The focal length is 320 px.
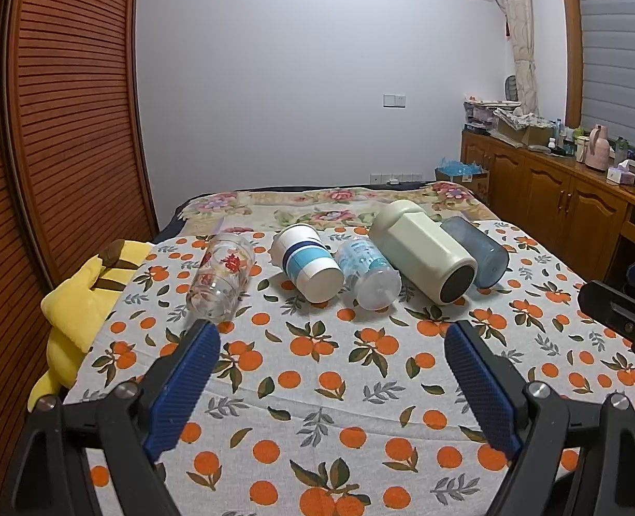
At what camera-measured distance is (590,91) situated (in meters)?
1.256

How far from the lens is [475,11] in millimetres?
1711

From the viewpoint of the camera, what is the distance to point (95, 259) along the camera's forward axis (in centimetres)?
56.5

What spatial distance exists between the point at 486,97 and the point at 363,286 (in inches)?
100.54

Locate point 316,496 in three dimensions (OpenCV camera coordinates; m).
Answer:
(-0.003, 0.169, 0.179)

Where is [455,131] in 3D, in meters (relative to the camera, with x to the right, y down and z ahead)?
(1.097, -1.001, 2.220)

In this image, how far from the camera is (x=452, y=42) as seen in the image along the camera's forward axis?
6.096 ft

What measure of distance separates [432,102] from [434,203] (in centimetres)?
121.0

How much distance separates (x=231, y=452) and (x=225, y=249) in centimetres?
23.1

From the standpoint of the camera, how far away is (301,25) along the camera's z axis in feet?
5.777

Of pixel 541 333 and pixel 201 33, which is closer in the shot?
pixel 541 333

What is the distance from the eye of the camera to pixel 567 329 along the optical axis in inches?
11.60

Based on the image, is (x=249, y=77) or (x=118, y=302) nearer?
(x=118, y=302)

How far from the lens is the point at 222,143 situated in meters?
2.133

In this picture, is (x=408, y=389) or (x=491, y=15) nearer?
(x=408, y=389)

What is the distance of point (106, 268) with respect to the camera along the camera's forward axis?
0.590 meters

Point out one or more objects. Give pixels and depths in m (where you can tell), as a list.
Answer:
- yellow plush toy (81, 292): 0.480 m
- clear flowered glass (222, 275)
- small clear printed cup (369, 273)
- slatted wooden wardrobe (26, 127)
- wooden sideboard (570, 204): 1.225 m
- orange-print tablecloth (336, 391): 0.264 m

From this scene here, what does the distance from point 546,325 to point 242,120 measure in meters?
2.210
